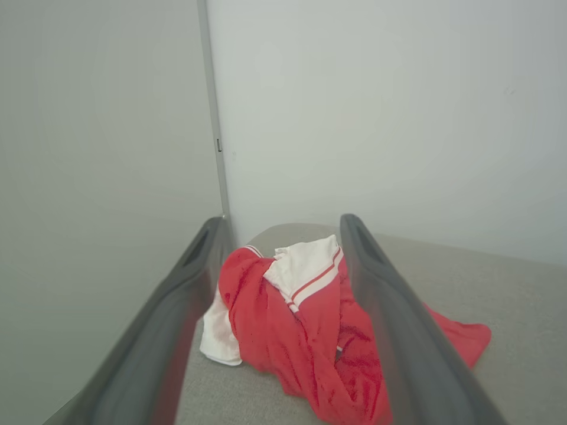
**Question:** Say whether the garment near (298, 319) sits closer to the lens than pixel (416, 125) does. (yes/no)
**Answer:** yes

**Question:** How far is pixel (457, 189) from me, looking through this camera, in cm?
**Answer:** 60.6 cm.

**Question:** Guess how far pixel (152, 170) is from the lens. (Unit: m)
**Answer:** Approximately 0.650 m.

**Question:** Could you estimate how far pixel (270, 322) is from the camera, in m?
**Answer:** It's about 0.284 m away.

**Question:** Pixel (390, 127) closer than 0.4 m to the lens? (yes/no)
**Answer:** no

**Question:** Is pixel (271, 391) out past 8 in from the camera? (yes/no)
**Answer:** yes

